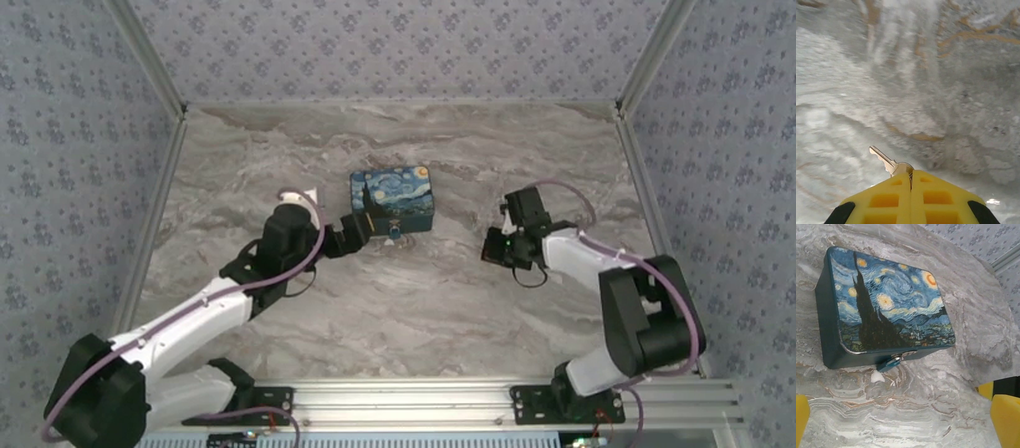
Q: Is the padlock located at (893,360) less than 0.5 metres from the camera? Answer in JSON.
A: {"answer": true}
Q: Along the viewing direction, how far away is the starry-night box located at (885,303)? Report lengths in m. Answer in JSON.
A: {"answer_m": 0.216}
Q: Looking at this photo, what's the depth of the surface at (820,413)? Report lengths in m. Answer in JSON.
A: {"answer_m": 0.196}
Q: how far is the padlock located at (893,360) from the starry-night box located at (885,303) in real life
Report lengths in m. Answer in JSON.
A: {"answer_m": 0.075}
Q: When you look at this photo, can you tell me which of the two, the surface at (846,390) or the surface at (964,267), is positioned farther away from the camera that took it? Answer in JSON.
A: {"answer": "surface at (964,267)"}
Q: For the surface at (936,230) and the surface at (840,335), which is farther from the camera? Answer in JSON.
A: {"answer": "surface at (936,230)"}
